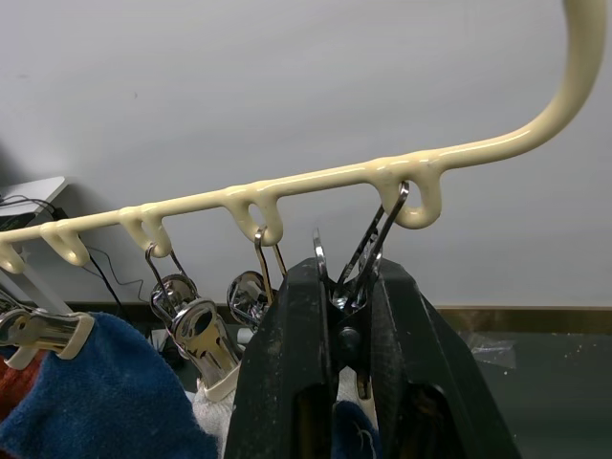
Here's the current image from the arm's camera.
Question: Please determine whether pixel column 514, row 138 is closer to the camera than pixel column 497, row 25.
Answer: yes

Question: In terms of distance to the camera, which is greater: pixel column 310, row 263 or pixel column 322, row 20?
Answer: pixel column 322, row 20

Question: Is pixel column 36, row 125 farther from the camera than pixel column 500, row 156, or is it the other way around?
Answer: pixel column 36, row 125

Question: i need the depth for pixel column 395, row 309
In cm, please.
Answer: 7.3 cm

